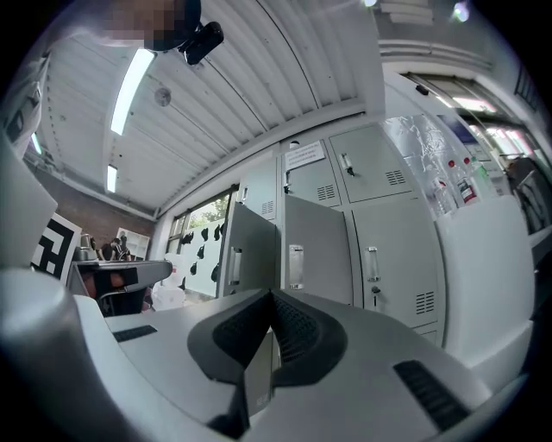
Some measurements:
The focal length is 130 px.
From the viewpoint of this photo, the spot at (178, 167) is 204.8 centimetres away.
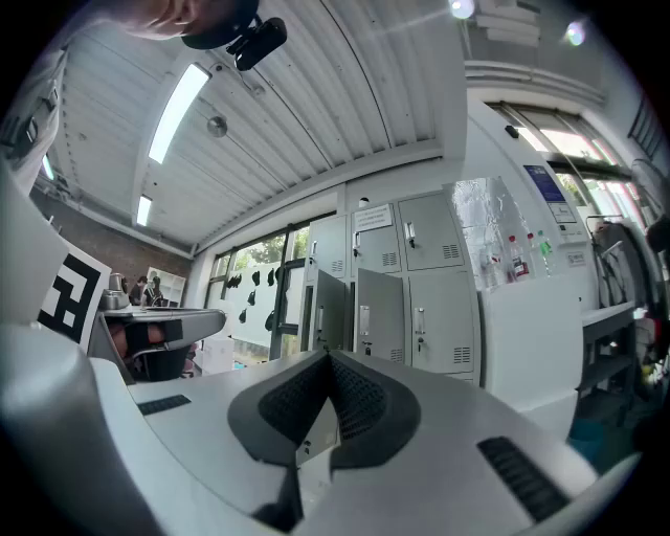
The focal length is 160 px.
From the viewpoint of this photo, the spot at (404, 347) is 60.5 centimetres away.
